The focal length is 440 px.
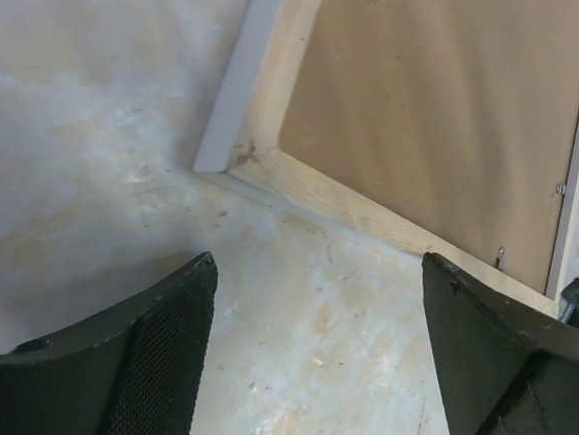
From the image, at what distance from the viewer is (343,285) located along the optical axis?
0.204 metres

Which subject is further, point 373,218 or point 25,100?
point 373,218

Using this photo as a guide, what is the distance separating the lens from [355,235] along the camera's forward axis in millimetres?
207

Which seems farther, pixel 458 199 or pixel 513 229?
pixel 513 229

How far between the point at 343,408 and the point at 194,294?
127 mm

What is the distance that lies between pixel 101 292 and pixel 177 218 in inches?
1.26

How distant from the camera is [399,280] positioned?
0.233 meters

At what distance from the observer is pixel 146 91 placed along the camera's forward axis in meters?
0.138

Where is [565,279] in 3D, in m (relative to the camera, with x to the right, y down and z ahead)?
(0.269, 0.060, 0.408)

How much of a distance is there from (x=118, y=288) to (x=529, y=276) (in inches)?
12.14

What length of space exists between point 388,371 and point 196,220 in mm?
143

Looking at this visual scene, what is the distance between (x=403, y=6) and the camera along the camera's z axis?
0.201 m

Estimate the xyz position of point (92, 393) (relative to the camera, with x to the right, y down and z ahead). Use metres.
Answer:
(-0.029, 0.026, 0.068)

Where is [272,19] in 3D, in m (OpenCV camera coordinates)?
(-0.005, -0.066, 0.146)

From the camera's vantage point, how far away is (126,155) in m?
0.136

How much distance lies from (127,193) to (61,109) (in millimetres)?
29

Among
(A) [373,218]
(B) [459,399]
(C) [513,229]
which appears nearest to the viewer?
(B) [459,399]

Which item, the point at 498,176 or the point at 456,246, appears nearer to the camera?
the point at 456,246

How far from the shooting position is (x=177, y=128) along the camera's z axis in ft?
0.478

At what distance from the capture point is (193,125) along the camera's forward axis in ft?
0.489

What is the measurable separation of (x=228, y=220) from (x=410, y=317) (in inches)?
5.26

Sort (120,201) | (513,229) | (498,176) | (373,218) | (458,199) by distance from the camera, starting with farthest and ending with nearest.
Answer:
(513,229) > (498,176) > (458,199) > (373,218) > (120,201)

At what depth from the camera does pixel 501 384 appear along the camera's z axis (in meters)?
0.084
